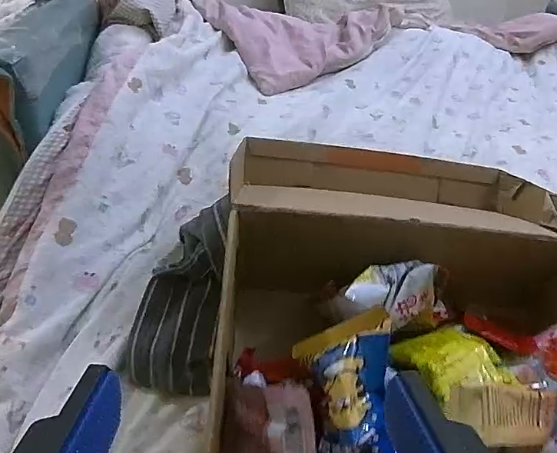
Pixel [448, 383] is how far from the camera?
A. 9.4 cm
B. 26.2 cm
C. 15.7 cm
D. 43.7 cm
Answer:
B.
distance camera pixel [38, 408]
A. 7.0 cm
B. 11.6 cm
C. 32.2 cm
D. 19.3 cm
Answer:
C.
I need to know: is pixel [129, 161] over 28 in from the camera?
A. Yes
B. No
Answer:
B.
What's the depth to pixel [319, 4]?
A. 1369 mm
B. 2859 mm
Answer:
A.
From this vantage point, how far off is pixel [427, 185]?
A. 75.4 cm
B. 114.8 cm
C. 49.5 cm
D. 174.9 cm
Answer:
C.
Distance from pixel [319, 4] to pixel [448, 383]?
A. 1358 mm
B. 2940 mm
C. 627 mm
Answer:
A.
